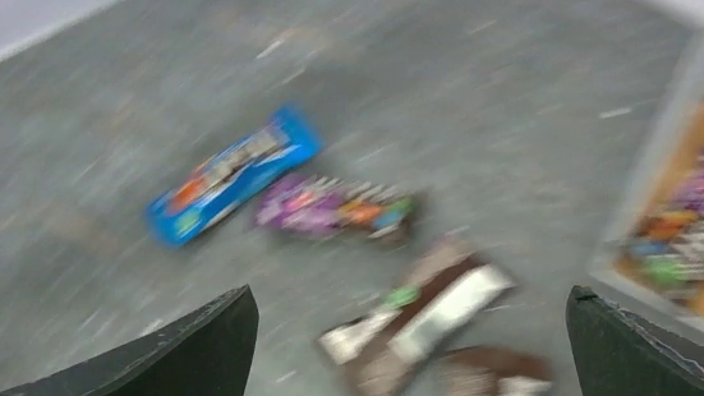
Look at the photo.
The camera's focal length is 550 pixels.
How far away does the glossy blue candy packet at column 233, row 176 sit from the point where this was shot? about 42 centimeters
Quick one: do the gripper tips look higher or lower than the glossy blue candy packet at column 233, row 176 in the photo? lower
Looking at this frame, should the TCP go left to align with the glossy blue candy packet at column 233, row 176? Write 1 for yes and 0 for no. 1
